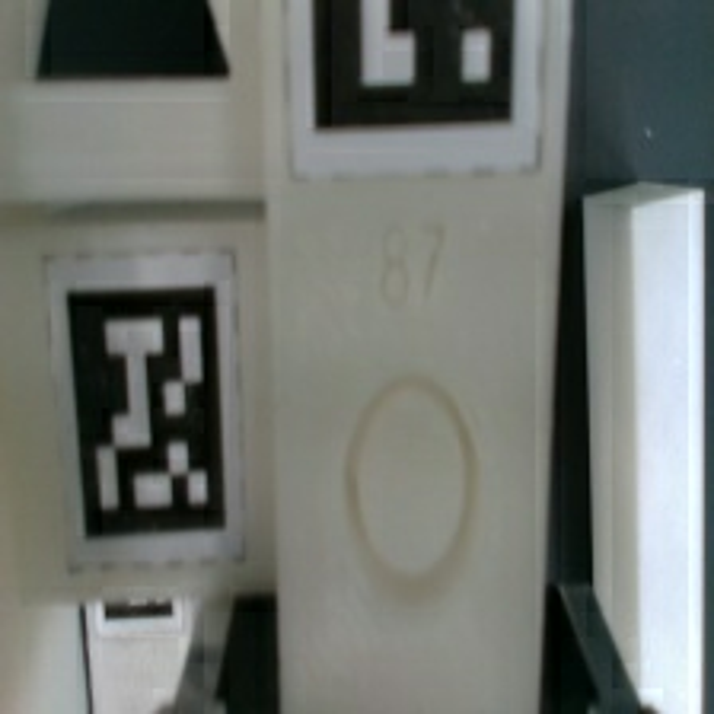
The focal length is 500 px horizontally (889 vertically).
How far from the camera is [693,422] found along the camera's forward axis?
0.479 ft

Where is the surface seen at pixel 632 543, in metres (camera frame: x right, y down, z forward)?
(0.082, 0.033, 0.152)

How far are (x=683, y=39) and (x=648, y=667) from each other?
0.113 m

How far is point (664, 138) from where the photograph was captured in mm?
167

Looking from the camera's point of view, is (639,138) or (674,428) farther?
(639,138)

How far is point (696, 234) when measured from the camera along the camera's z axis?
13.9cm

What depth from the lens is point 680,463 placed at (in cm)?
14.8

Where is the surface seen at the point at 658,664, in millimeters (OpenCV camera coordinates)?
(91, 54, 156)

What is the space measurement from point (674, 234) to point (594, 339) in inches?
1.30

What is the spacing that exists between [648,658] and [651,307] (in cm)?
6.2

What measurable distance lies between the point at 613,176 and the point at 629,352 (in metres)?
0.040

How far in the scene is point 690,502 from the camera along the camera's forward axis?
0.490 ft

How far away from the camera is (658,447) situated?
147mm

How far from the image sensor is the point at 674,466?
14.8cm

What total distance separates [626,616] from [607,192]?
7.7 cm

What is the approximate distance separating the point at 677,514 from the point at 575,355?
41mm

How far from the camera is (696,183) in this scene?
0.169 m

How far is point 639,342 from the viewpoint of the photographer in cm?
14.3

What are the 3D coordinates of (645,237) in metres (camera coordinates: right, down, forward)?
(0.078, -0.018, 0.139)

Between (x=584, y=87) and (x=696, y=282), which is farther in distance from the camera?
(x=584, y=87)

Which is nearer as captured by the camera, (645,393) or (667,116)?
(645,393)
